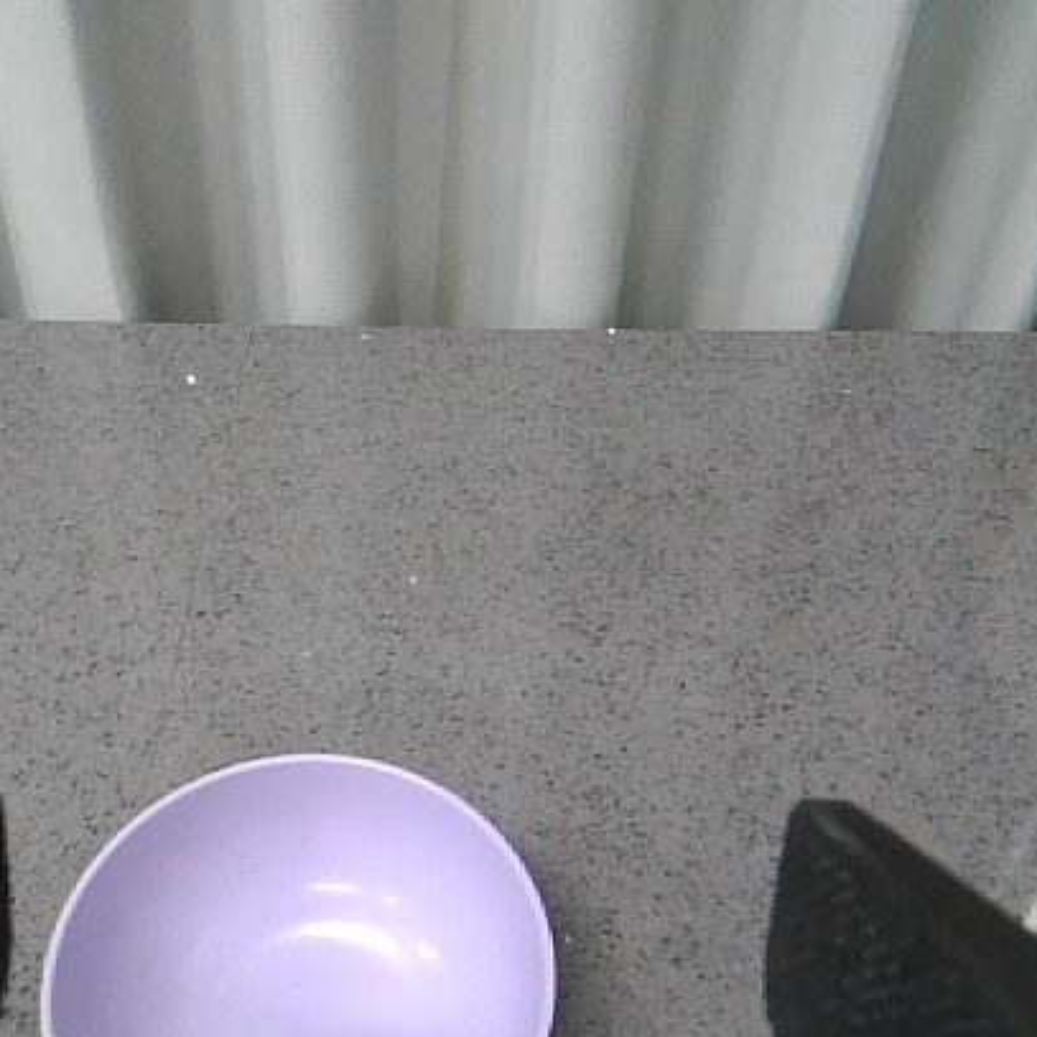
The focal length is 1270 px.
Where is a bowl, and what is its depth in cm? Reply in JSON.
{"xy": [296, 992], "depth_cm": 37.9}
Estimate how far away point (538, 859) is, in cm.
42.7
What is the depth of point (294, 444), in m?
0.599
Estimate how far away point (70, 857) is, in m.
0.427
